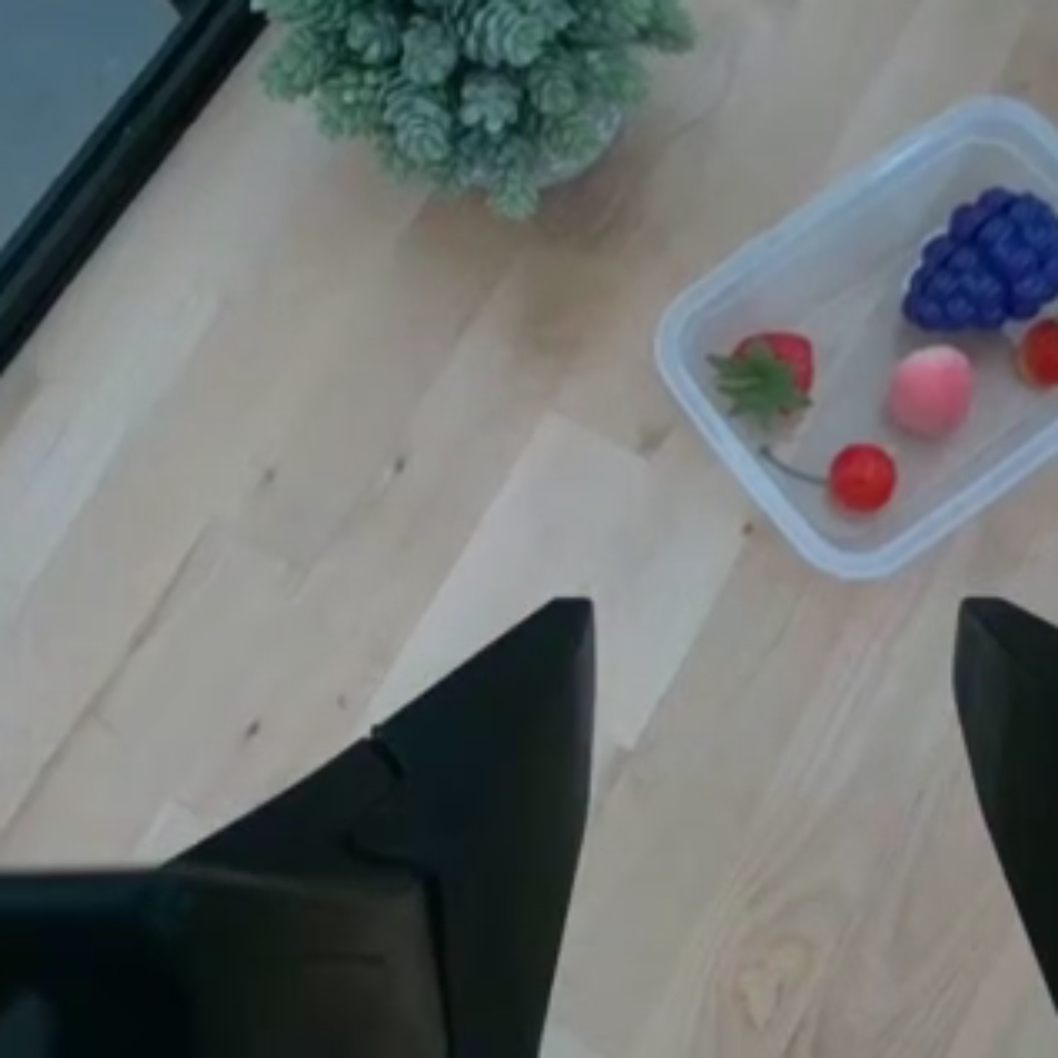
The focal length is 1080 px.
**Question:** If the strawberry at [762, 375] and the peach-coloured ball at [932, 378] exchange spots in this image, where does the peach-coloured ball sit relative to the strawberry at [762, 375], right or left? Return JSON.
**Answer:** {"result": "left"}

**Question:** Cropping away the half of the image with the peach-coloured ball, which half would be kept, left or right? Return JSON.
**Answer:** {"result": "left"}

